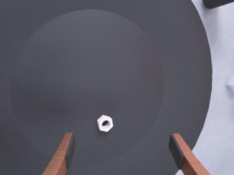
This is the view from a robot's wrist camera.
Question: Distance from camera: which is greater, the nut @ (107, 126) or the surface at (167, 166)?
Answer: The surface at (167, 166).

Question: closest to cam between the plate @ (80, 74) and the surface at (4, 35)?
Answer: The surface at (4, 35).

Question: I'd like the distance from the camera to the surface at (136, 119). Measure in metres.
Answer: Approximately 0.183 metres.

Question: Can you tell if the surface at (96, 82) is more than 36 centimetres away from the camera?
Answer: Nope.

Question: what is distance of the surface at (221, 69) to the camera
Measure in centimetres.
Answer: Approximately 22.3 centimetres.

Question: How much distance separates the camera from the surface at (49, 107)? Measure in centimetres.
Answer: Approximately 14.9 centimetres.

